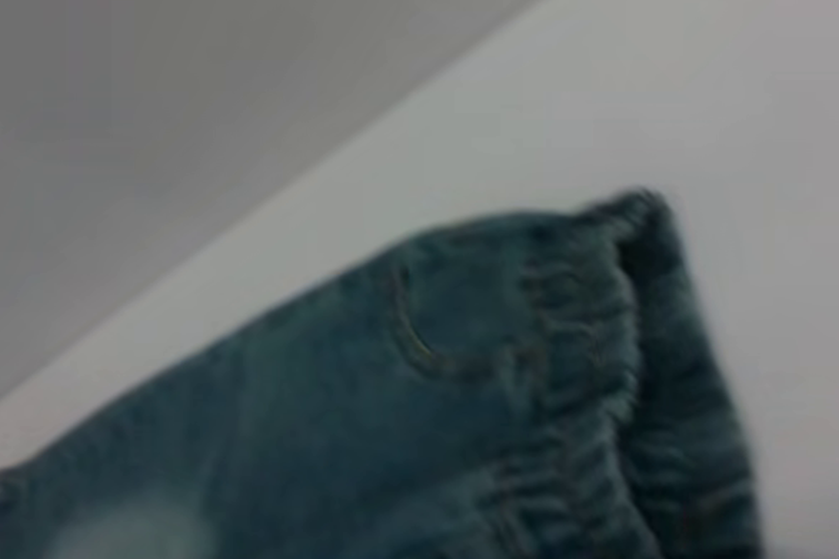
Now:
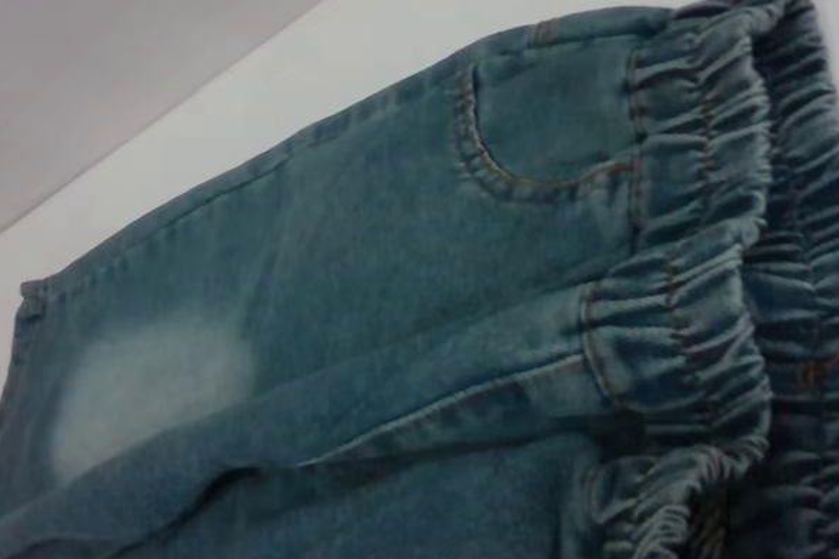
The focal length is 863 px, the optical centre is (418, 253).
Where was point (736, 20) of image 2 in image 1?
[605, 231]
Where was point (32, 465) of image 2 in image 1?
out of view
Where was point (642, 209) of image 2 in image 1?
[542, 387]
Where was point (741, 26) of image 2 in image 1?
[608, 236]
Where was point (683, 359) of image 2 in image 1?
[578, 524]
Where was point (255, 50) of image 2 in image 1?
[214, 241]
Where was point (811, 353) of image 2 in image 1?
[685, 510]
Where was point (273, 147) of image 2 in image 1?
[230, 332]
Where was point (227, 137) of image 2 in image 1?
[190, 323]
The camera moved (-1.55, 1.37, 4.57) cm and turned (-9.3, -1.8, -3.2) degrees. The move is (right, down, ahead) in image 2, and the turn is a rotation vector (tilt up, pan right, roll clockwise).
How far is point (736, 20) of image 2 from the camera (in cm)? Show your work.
Match in image 1: (605, 231)
Lens distortion: small
With the camera's turn undone = (605, 231) rotated by (9.3, 1.8, 3.2) degrees = (642, 100)
Shift in x = 642 - 736 = -94 px
Pixels from centre = 642 - 418 = 224 px
Depth = (focal length * move right - pixels from centre * move ahead) / shift = (863 * (-1.55) - 224 * 4.57) / (-94) = (-1337.65 - 1023.68) / (-94) = -2361.33 / (-94) = 25.1 cm
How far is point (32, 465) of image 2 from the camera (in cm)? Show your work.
Match in image 1: out of view, so can't triangulate
Depth by eye: about 48.3 cm
